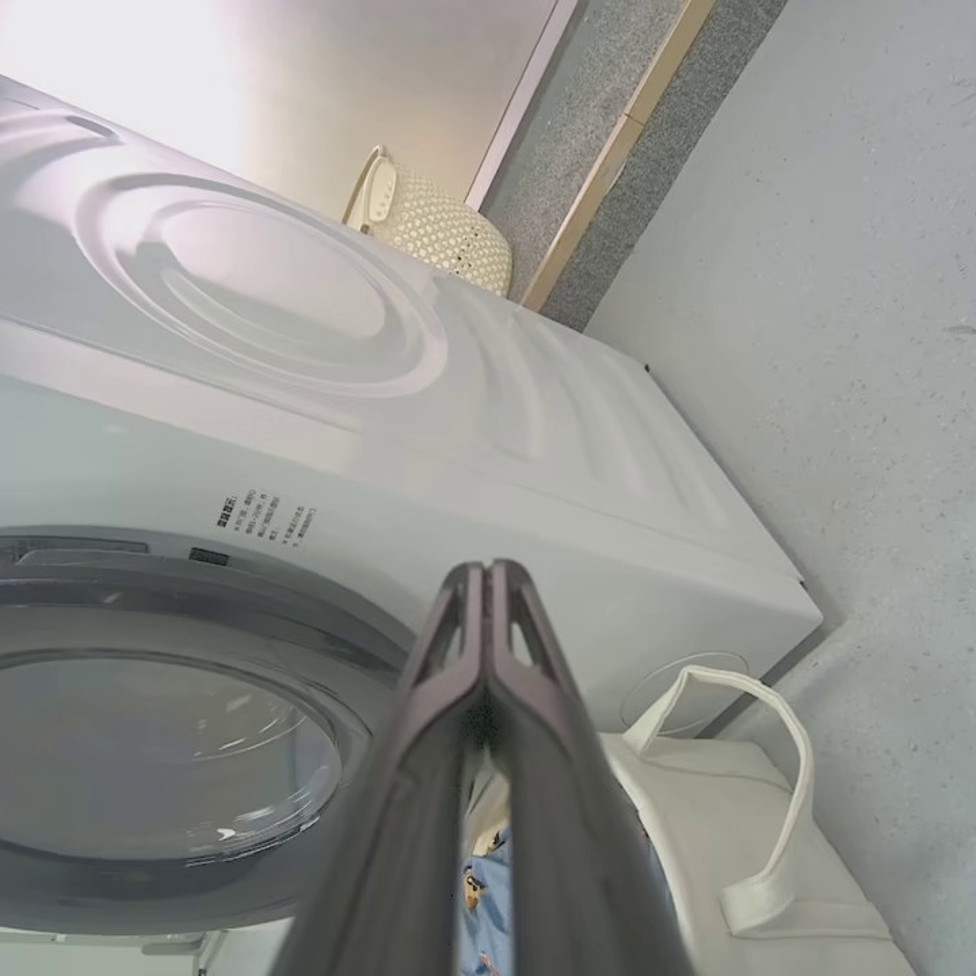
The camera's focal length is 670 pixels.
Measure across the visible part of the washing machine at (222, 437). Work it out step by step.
Real size ~ 65.0 cm
Opposite edges: (222, 172), (222, 926)
Apparent size = 926 - 172 = 754 px
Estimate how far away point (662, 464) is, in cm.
61.2
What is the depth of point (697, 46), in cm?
86.6
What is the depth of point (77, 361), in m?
0.316
